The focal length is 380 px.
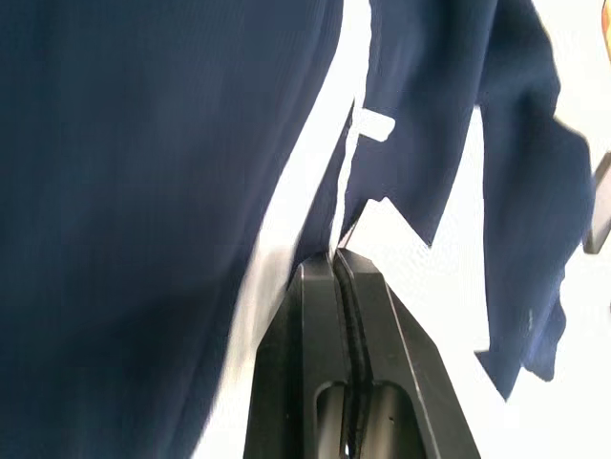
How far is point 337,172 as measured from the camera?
0.103m

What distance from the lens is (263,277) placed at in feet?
0.311

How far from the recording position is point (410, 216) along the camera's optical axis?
0.394 feet

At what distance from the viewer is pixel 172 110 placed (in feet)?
0.260

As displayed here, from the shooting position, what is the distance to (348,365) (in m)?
0.061

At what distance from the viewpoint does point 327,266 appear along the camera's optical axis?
0.086 m

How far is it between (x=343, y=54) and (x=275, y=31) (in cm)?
2.3

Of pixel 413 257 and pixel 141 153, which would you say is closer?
pixel 141 153

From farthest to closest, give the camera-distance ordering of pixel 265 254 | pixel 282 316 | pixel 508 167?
pixel 508 167 → pixel 265 254 → pixel 282 316

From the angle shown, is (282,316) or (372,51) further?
(372,51)

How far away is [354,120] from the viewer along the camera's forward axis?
0.352ft

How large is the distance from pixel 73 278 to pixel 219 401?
0.143 feet

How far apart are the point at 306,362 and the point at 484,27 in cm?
12.3

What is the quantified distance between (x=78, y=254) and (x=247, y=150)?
42mm

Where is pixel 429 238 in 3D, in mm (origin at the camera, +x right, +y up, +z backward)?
(42, -3, -124)

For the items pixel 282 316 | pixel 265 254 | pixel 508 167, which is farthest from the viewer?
pixel 508 167

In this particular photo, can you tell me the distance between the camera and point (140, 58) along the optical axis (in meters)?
0.076

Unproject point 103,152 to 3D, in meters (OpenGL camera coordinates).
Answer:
(-0.040, 0.016, -0.077)

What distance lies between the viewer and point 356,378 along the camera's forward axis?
0.200 feet

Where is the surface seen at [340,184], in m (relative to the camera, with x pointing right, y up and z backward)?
(0.011, 0.013, -0.104)

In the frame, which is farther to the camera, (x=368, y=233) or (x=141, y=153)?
(x=368, y=233)

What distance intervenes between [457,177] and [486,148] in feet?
0.080

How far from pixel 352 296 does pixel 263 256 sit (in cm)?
3.0
